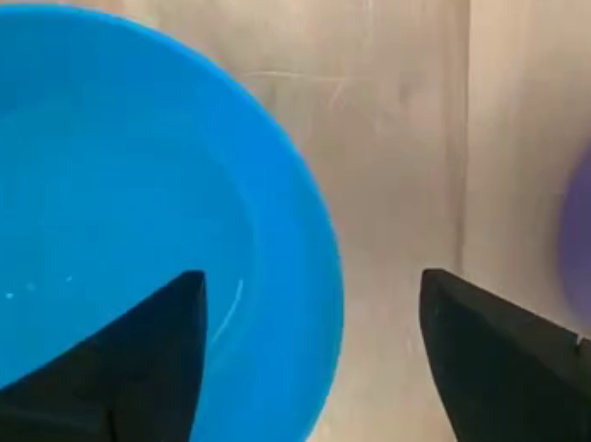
my fingertips and the light blue bowl seen at (33,232), less than 0.04 metres apart?
no

